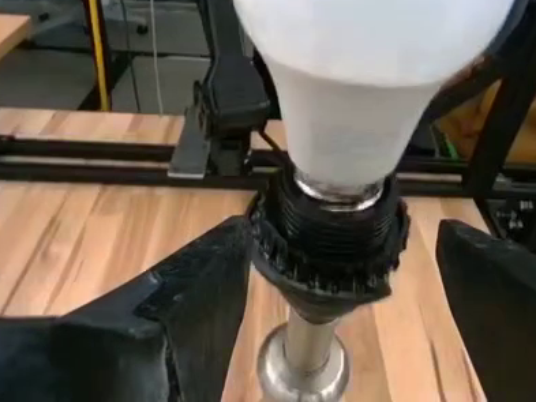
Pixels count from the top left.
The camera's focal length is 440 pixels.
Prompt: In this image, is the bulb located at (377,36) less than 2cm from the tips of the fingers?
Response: no

